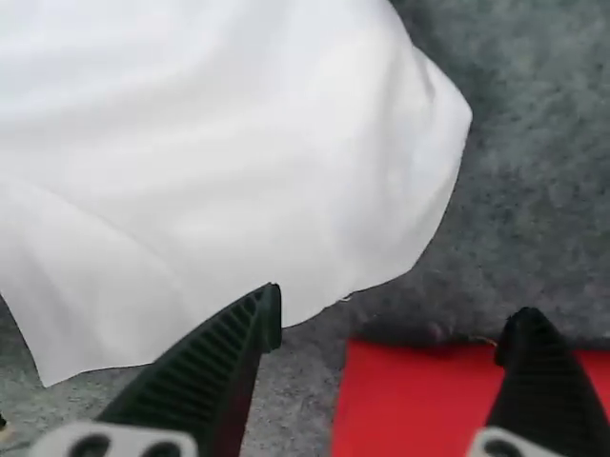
Query: Which of these two is further from the camera: the red shirt at column 419, row 400, the spot at pixel column 56, row 102?
Options: the spot at pixel column 56, row 102 | the red shirt at column 419, row 400
Result: the red shirt at column 419, row 400
Query: What is the true 3D distance from the spot at pixel column 137, row 266 to the red shirt at column 419, row 400?
Options: 13.7 cm | 6.6 cm | 28.2 cm | 58.2 cm
Result: 13.7 cm
Query: What's the depth of the spot at pixel column 428, row 288 in this frame?
Options: 19.5 cm | 35.4 cm
Result: 19.5 cm
Query: What's the camera depth reading for the spot at pixel column 503, row 228?
Options: 18.2 cm | 25.6 cm
Result: 18.2 cm
Query: The spot at pixel column 503, row 228 and the spot at pixel column 89, row 430: distance?
Options: 16.6 cm | 58.6 cm | 31.2 cm | 109.9 cm
Result: 16.6 cm
Query: From where the camera is, is the spot at pixel column 34, row 370 the more distant one compared to the spot at pixel column 569, row 439?
Options: Yes | No
Result: Yes
Query: How far would I have to move to get from the spot at pixel column 569, row 439 to the spot at pixel column 428, row 288 in a straight line?
Options: 12.1 cm | 7.8 cm
Result: 12.1 cm
